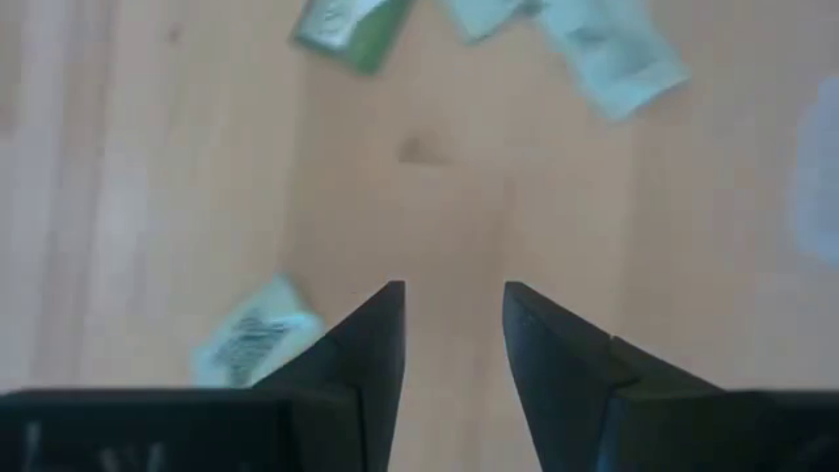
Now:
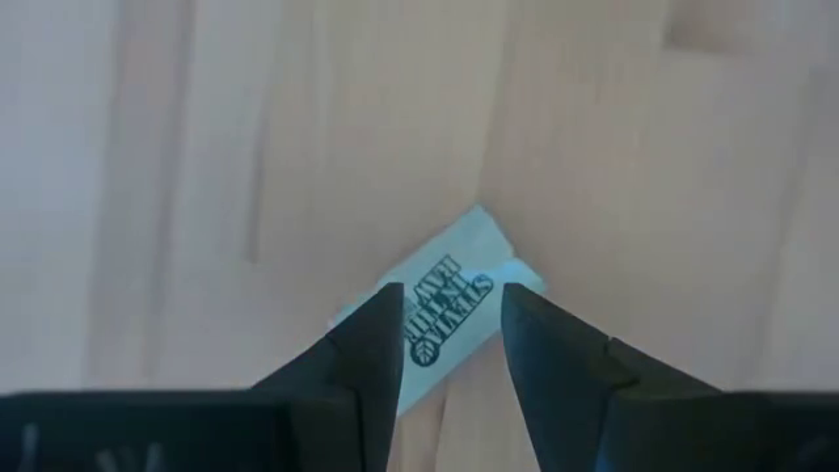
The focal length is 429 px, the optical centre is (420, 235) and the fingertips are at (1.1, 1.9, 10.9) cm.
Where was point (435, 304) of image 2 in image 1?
[246, 342]
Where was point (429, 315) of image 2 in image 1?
[242, 349]
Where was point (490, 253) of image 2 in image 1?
[284, 308]
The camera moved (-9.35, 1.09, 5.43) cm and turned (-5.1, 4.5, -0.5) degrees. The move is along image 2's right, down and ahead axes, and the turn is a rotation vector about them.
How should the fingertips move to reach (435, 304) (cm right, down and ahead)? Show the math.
In image 1: (246, 342)
Lens distortion: small
With the camera's turn undone = (246, 342) rotated by (5.1, -4.5, 0.5) degrees = (208, 304)
Parallax in x = 208 - 435 = -227 px
Pixels from centre = 208 - 420 = -212 px
Depth = (focal length × move right - pixels from centre × move ahead) / parallax = (429 × (-9.35) - (-212) × 5.43) / (-227) = (-4011.15 - (-1151.16)) / (-227) = -2859.99 / (-227) = 12.6 cm
Right of the camera = (x - centre x) × depth / focal length = (435 - 420) × 12.6 / 429 = 0.4 cm
Down from the camera = (y - centre y) × depth / focal length = (304 - 235) × 12.6 / 429 = 2.0 cm
From the fingertips = (right, down, depth) - fingertips = (0.4, 2.0, 12.6) - (1.1, 1.9, 10.9) = (-0.7, 0.1, 1.7) cm
Would the fingertips close on that exact spot? no
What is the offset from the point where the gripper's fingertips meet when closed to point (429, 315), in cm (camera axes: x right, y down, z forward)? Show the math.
In image 1: (242, 349)
Lens distortion: small
With the camera's turn undone = (242, 349) rotated by (5.1, -4.5, 0.5) degrees = (204, 311)
Parallax in x = 204 - 429 = -225 px
Pixels from centre = 204 - 420 = -216 px
Depth = (focal length × move right - pixels from centre × move ahead) / parallax = (429 × (-9.35) - (-216) × 5.43) / (-225) = (-4011.15 - (-1172.88)) / (-225) = -2838.27 / (-225) = 12.6 cm
Right of the camera = (x - centre x) × depth / focal length = (429 - 420) × 12.6 / 429 = 0.3 cm
Down from the camera = (y - centre y) × depth / focal length = (315 - 235) × 12.6 / 429 = 2.3 cm
From the fingertips = (right, down, depth) - fingertips = (0.3, 2.3, 12.6) - (1.1, 1.9, 10.9) = (-0.8, 0.4, 1.7) cm
Would the fingertips close on that exact spot? maybe
